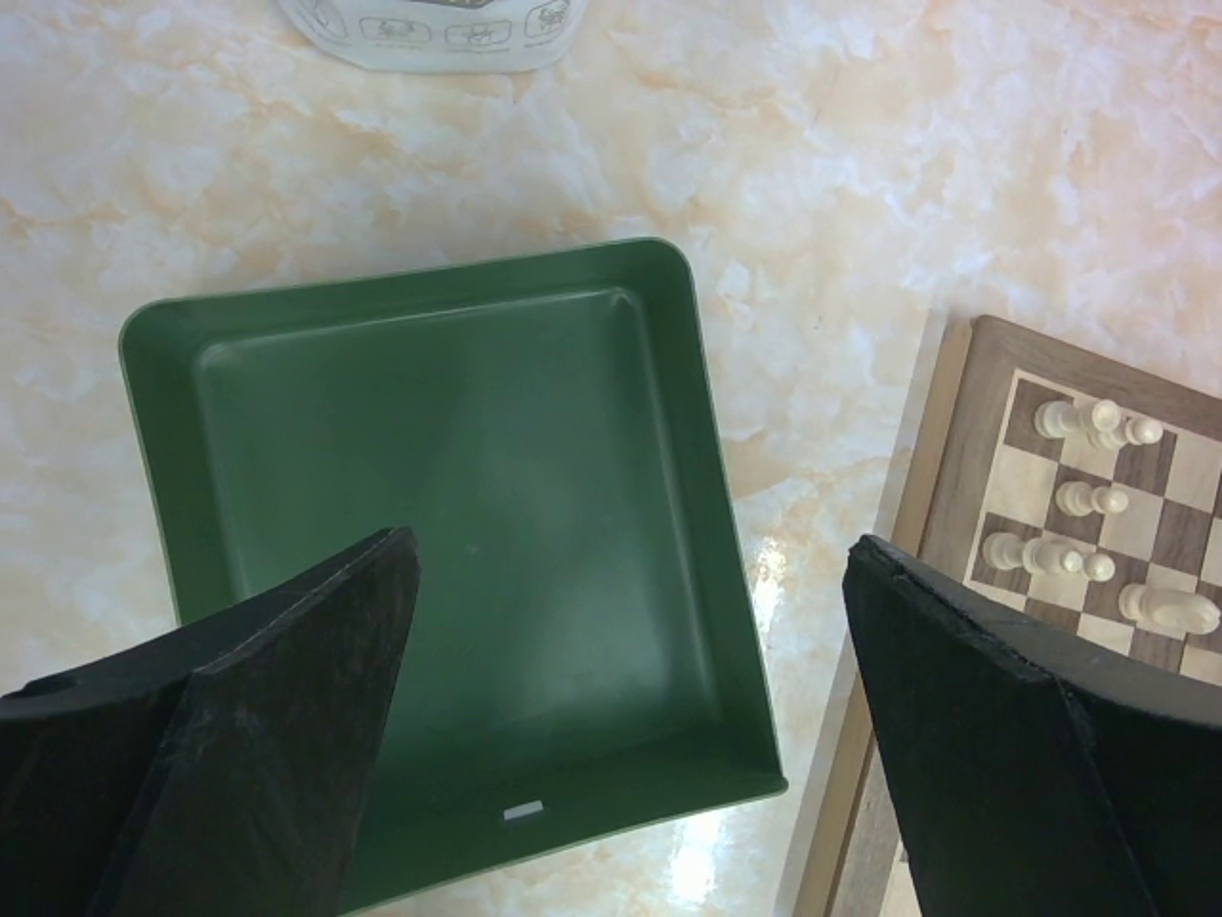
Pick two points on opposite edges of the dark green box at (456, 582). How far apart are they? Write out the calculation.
True span: about 19.9 cm
Edges: (398, 276), (509, 862)
Apparent span = sqrt((509 - 398)^2 + (862 - 276)^2) = 596 px
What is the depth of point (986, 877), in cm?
8.9
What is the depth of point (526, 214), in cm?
30.6
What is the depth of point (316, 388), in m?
0.29
